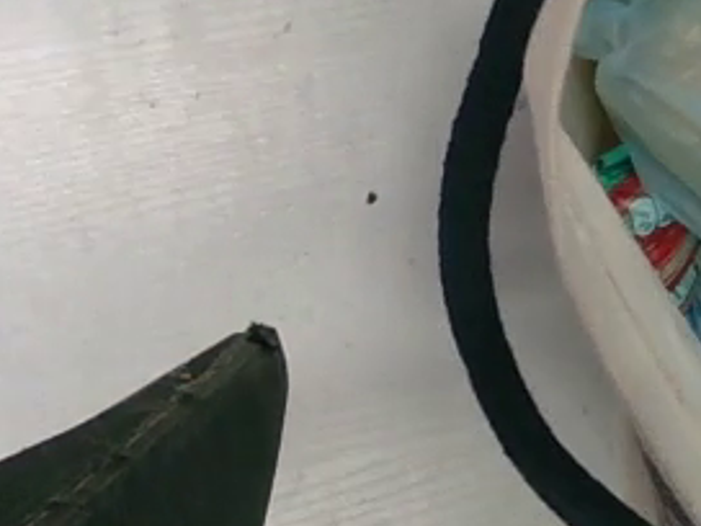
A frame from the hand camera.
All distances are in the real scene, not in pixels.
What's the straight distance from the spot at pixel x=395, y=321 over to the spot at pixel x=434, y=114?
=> About 7.5 cm, straight-line.
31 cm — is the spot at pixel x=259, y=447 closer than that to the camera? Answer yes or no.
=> Yes
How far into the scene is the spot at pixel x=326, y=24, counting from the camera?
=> Roughly 39.4 cm.
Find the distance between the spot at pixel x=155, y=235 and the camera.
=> 39.0 cm from the camera.
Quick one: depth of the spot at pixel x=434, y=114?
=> 39.8 cm from the camera.
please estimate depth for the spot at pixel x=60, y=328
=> About 38.8 cm.
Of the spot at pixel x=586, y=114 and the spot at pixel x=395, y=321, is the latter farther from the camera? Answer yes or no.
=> Yes
